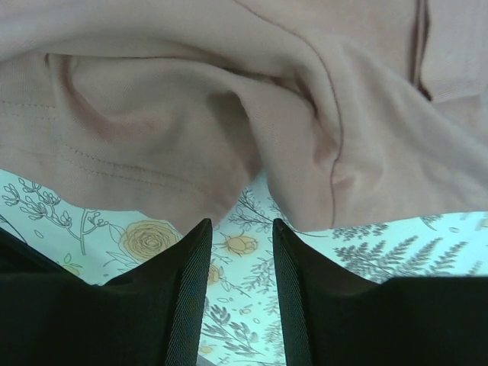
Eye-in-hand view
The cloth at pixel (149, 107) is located 0.069 m from the end effector's fingertips.
